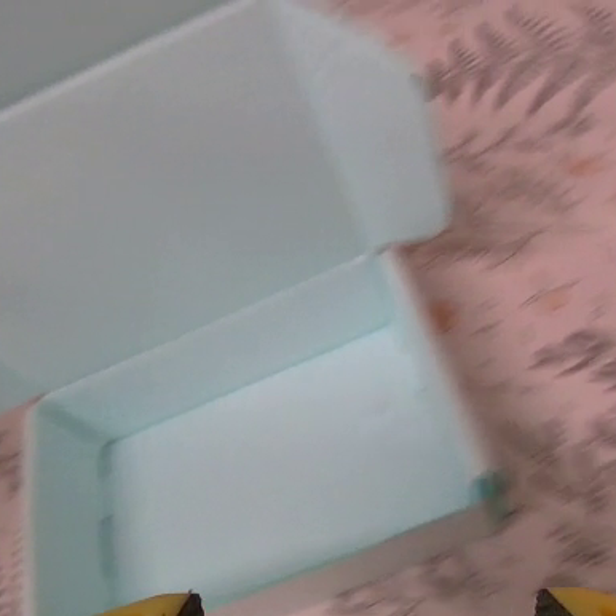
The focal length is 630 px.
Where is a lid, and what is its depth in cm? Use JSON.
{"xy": [248, 152], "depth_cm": 18.5}
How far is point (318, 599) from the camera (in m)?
0.215
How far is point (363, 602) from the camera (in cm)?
21.0
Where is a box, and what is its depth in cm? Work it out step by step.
Location: (147, 243)
Opposite edges: (70, 78), (274, 613)
Apparent size = √((274 − 70)² + (613 − 78)²) = 573 px
Real size ≈ 17.4 cm
Distance = focal length × real size ÷ apparent size = 630 × 17.4 ÷ 573 = 19.1 cm
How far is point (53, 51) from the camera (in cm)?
15.2
